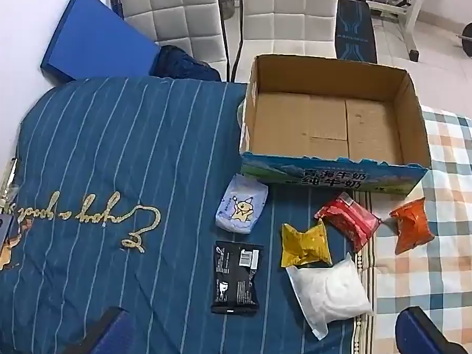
To put the orange packet at (413, 224) on the opposite side of the yellow packet at (305, 245) in the camera's view, should it be moved right or left?
=> left
Which is nearer the right edge of the frame, the yellow packet at (305, 245) or the orange packet at (413, 224)?
=> the orange packet
Should a planner that only sees the right half of the picture be able to grasp the red packet at (349, 222)?
=> yes
